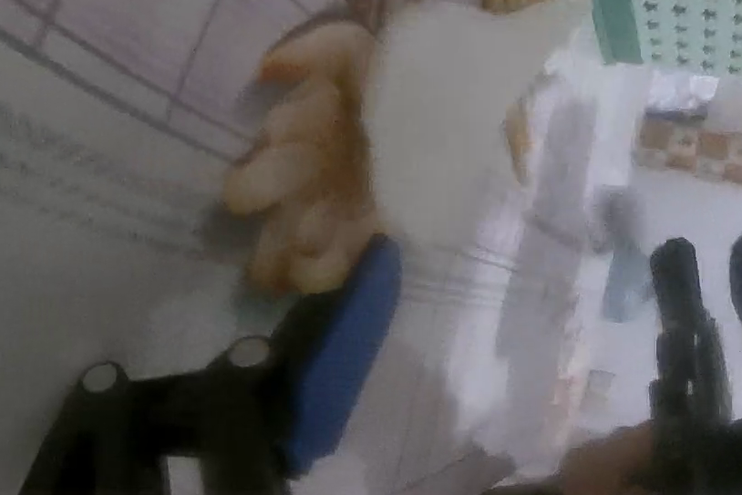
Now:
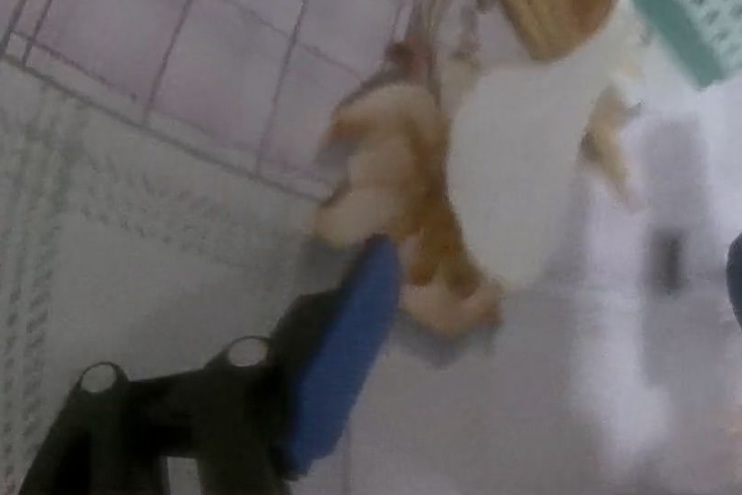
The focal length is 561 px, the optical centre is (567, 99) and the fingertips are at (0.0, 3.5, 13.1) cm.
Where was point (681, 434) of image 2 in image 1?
[510, 405]
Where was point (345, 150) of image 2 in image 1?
[270, 99]
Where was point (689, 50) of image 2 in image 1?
[615, 26]
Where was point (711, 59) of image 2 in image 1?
[633, 42]
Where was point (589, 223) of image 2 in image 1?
[484, 194]
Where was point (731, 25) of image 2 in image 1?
[666, 19]
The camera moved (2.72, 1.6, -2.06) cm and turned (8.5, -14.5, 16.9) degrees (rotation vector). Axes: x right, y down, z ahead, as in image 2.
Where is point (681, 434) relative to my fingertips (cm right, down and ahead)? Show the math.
In image 1: (510, 405)
Lens distortion: too large to triangulate
Depth by eye ≈ 26.1 cm
Right of the camera ≈ 6.2 cm
Down from the camera ≈ 18.2 cm
From the fingertips = (right, down, depth) - fingertips = (6.2, 18.2, 26.1) - (0.0, 3.5, 13.1) = (6.2, 14.7, 13.0) cm
Between the fingers? no
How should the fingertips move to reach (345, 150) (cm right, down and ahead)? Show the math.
In image 1: (270, 99)
Lens distortion: large, but it mostly cancels out here
With the camera's turn undone = (270, 99) rotated by (-8.5, 14.5, -16.9) degrees = (451, 239)
Shift in x = 451 - 345 = 106 px
Pixels from centre = 451 - 567 = -116 px
Depth = (focal length * move right - pixels from centre * move ahead) / shift = (561 * 2.72 - (-116) * (-2.06)) / 106 = (1525.92 - 238.96) / 106 = 1286.96 / 106 = 12.1 cm
Right of the camera ≈ -5.1 cm
Down from the camera ≈ 1.2 cm
From the fingertips = (right, down, depth) - fingertips = (-5.1, 1.2, 12.1) - (0.0, 3.5, 13.1) = (-5.1, -2.3, -1.0) cm
Between the fingers? no
